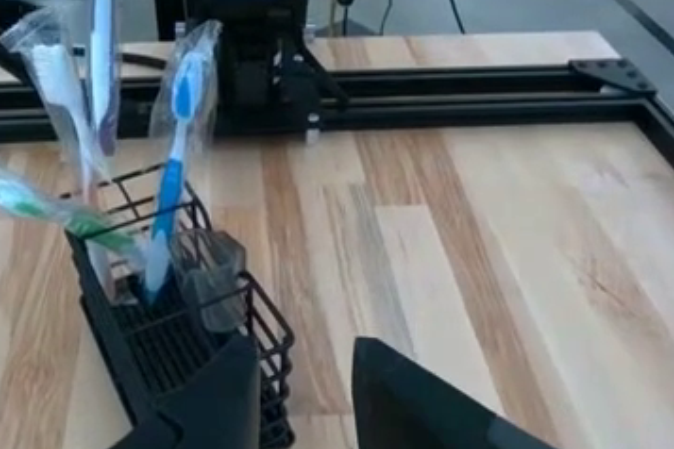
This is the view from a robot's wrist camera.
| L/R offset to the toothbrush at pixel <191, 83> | 3.7 cm to the left. |
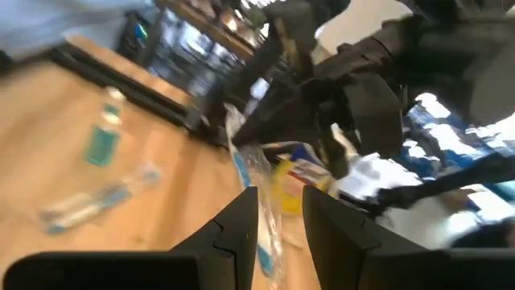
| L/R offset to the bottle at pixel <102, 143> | 25.3 cm to the left. |
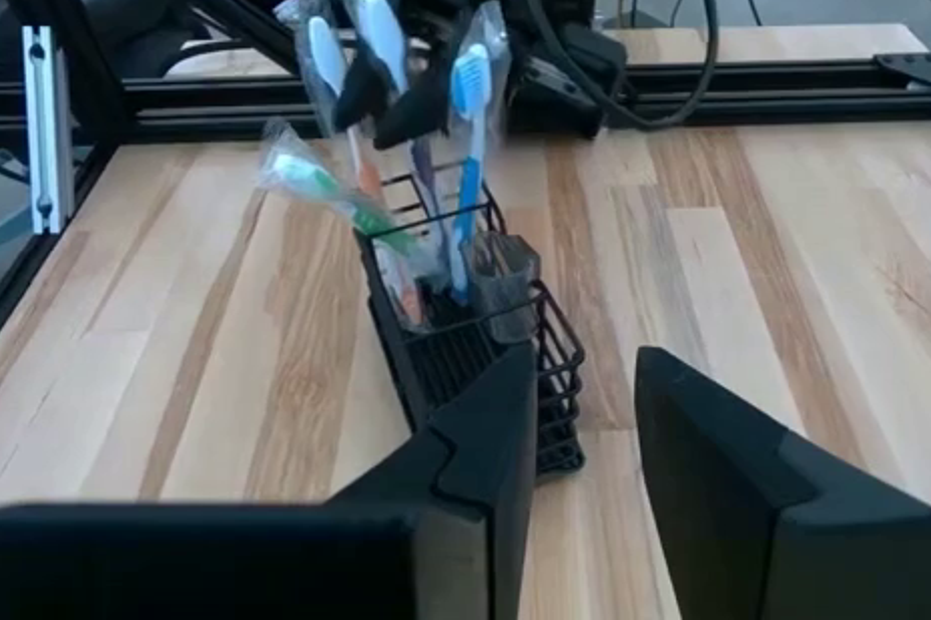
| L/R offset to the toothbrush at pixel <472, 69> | 3.3 cm to the left. |
